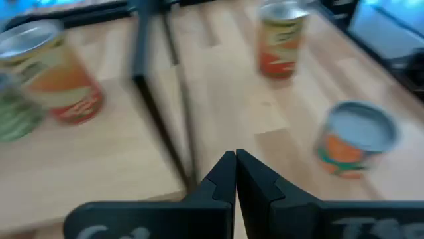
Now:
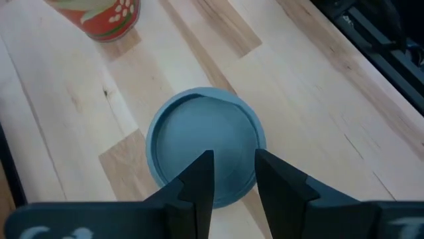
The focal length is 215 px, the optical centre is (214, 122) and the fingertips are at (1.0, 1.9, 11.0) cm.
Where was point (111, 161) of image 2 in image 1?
[263, 140]
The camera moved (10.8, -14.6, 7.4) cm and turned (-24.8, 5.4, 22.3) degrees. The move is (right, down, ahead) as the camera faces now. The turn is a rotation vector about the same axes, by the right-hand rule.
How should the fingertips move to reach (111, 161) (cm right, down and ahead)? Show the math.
Match in image 1: (263, 140)
Lens distortion: small
Corrected for the turn = (263, 140) rotated by (24.8, -5.4, -22.3) degrees = (230, 29)
Parallax in y = 29 - 161 = -132 px
Pixels from centre = 29 - 122 = -93 px
Depth = (focal length * move down - pixels from centre * move ahead) / parallax = (215 * (-14.6) - (-93) * 7.4) / (-132) = (-3139 - (-688.2)) / (-132) = -2450.8 / (-132) = 18.6 cm
Right of the camera = (x - centre x) * depth / focal length = (111 - 214) * 18.6 / 215 = -8.9 cm
Down from the camera = (y - centre y) * depth / focal length = (161 - 122) * 18.6 / 215 = 3.4 cm
Offset = (right, down, depth) - fingertips = (-8.9, 3.4, 18.6) - (1.0, 1.9, 11.0) = (-9.9, 1.5, 7.6) cm
Between the fingers? no
